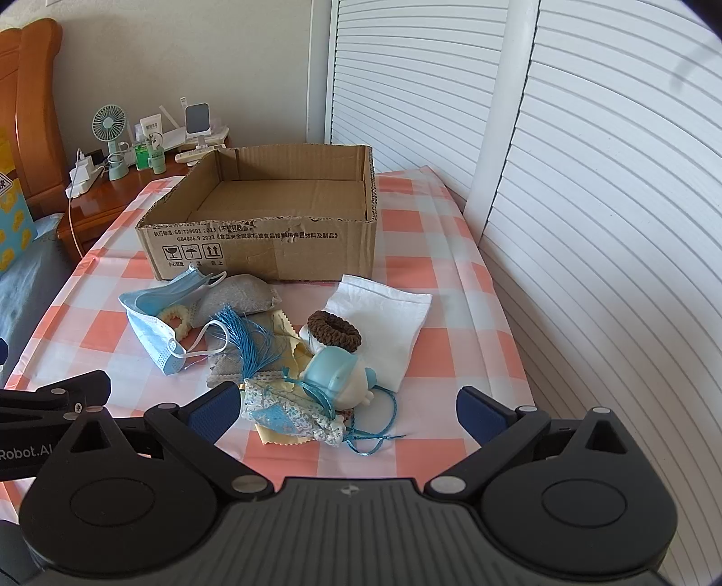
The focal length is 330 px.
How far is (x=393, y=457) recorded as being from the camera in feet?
0.780

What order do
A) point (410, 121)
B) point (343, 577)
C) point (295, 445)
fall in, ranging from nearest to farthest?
point (343, 577) < point (295, 445) < point (410, 121)

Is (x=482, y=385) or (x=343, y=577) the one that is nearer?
(x=343, y=577)

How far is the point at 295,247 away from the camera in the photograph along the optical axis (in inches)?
12.63

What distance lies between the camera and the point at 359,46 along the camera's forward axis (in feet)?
2.273

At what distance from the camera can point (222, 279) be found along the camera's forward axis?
0.336 metres

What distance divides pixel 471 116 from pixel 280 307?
40.7 cm

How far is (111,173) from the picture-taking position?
0.694 metres

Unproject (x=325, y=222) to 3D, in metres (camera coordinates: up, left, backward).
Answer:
(0.080, 0.021, -0.299)

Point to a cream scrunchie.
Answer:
[176, 322]

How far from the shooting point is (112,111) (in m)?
0.601

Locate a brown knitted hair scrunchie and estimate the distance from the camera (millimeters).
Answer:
(335,329), 299 millimeters

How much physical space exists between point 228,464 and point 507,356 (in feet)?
0.996

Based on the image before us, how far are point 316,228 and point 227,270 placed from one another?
0.112 meters

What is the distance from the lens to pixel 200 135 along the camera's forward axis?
74.8 centimetres

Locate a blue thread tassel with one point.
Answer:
[246, 338]

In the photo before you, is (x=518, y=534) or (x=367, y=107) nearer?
(x=518, y=534)

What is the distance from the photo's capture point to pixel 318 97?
988 millimetres

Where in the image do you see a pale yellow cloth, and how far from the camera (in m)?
(280,437), 0.242 m

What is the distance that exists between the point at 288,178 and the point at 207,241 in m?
0.248

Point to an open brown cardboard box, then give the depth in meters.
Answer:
(266,253), 0.326 meters

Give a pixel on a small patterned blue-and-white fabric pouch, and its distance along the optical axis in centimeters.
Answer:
(289,413), 22.0 centimeters

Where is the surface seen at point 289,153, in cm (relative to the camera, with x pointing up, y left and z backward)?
(24.1, 9.0, -47.5)
